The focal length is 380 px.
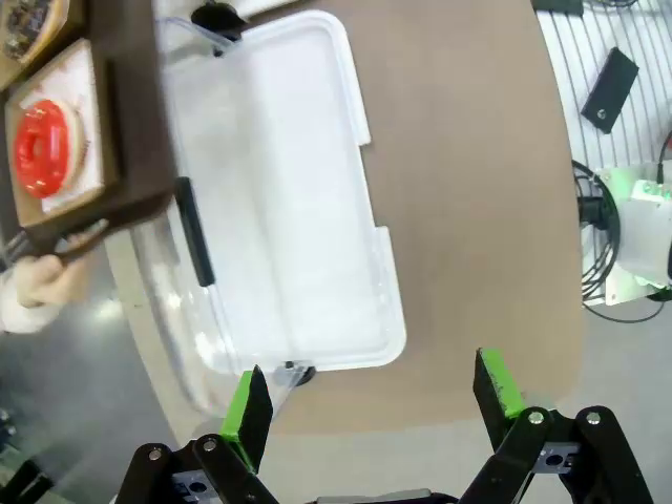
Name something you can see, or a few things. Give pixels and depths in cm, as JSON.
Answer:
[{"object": "red donut", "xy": [45, 147], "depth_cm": 24.8}]

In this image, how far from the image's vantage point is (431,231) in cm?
45.6

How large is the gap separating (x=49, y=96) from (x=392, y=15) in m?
0.388

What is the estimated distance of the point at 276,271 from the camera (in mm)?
502

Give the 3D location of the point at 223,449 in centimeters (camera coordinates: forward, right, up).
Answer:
(9.2, -3.0, -5.3)

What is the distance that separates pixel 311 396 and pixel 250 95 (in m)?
0.432

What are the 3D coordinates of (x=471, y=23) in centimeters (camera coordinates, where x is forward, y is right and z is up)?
(38.3, 16.7, 28.5)

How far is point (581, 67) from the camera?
479mm

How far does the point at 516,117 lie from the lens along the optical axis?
40.2 centimetres

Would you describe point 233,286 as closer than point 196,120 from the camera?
No

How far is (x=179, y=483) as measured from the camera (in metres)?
0.089

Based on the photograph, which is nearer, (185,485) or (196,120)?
(185,485)

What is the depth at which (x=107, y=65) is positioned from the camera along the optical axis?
24.0cm

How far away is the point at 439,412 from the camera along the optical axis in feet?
1.694

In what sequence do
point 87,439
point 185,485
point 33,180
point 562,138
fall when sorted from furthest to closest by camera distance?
point 87,439
point 562,138
point 33,180
point 185,485

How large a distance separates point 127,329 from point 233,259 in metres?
1.561

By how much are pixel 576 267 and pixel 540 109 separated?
8.14 inches

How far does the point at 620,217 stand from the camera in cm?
49.7
